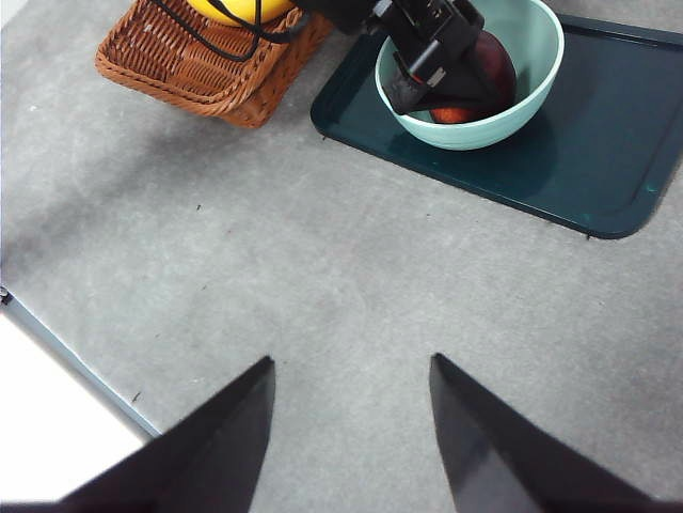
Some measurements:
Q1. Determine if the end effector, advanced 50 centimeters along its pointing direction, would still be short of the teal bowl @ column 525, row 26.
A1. no

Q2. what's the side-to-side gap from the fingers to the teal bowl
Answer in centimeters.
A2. right: 11.8 centimeters

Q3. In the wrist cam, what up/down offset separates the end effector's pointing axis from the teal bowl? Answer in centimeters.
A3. up: 9.8 centimeters

